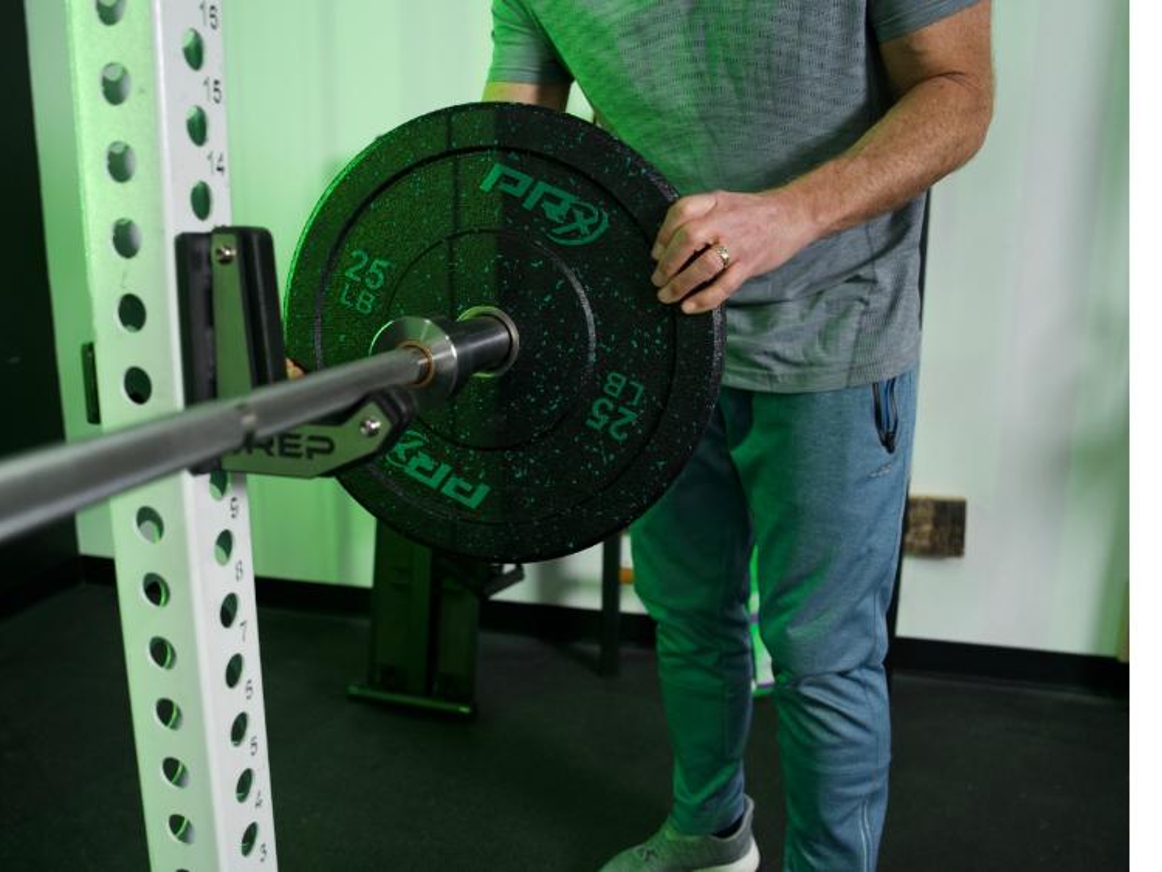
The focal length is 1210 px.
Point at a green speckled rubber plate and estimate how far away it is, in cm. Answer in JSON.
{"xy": [563, 302], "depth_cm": 117.4}
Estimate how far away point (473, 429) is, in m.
1.209
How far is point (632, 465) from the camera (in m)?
1.156
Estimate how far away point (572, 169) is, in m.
1.140
